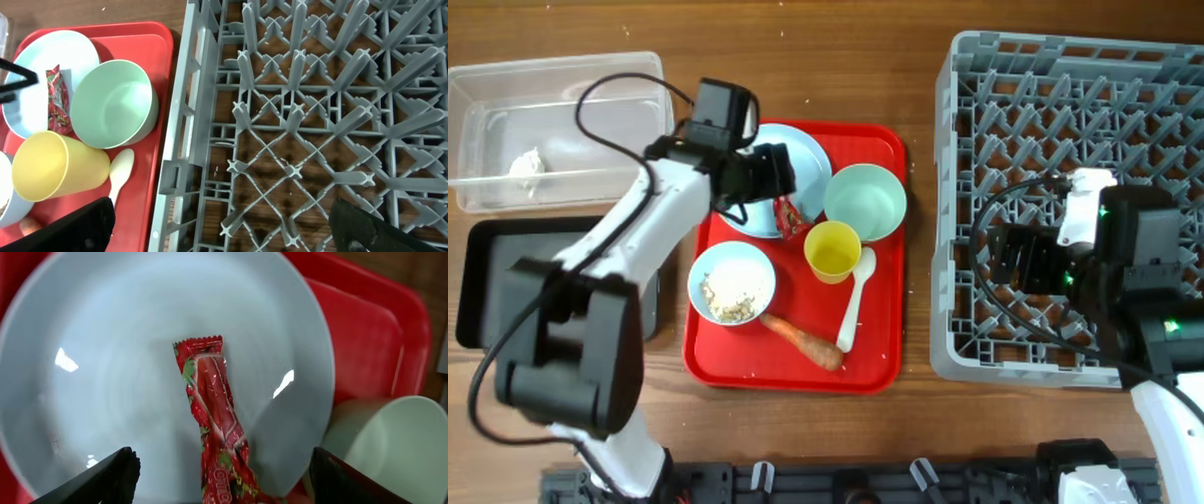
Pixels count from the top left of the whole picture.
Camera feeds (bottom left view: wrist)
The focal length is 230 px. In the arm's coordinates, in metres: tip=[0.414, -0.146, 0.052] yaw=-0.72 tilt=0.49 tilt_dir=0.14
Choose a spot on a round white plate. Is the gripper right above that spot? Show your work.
Round white plate: pixel (105, 378)
Where the gripper would land: (202, 432)
Offset right in the image ≈ -0.052 m
Offset up in the image ≈ 0.029 m
Image right, in the arm's axes = (cos(yaw), sin(yaw)) = (cos(-0.72), sin(-0.72)) = (0.752, -0.659)
Image up, in the arm's axes = (-sin(yaw), cos(yaw)) = (0.659, 0.752)
Move = offset right · image right + offset up · image up = -0.052 · (0.752, -0.659) + 0.029 · (0.659, 0.752) = (-0.020, 0.056) m
Goal = tip + move = (0.414, -0.146) + (-0.020, 0.056) = (0.394, -0.090) m
Length of the move = √((-0.020)² + 0.056²) = 0.059 m
Lined up (within 0.02 m)? 0.059 ≥ 0.02, so no
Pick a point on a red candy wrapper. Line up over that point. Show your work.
Red candy wrapper: pixel (213, 403)
Where the gripper would land: (202, 432)
Offset right in the image ≈ 0.006 m
Offset up in the image ≈ 0.016 m
Image right, in the arm's axes = (cos(yaw), sin(yaw)) = (cos(-0.72), sin(-0.72)) = (0.752, -0.659)
Image up, in the arm's axes = (-sin(yaw), cos(yaw)) = (0.659, 0.752)
Move = offset right · image right + offset up · image up = 0.006 · (0.752, -0.659) + 0.016 · (0.659, 0.752) = (0.015, 0.008) m
Goal = tip + move = (0.414, -0.146) + (0.015, 0.008) = (0.429, -0.138) m
Length of the move = √(0.015² + 0.008²) = 0.017 m
Already lined up (within 0.02 m)? 0.017 < 0.02, so yes
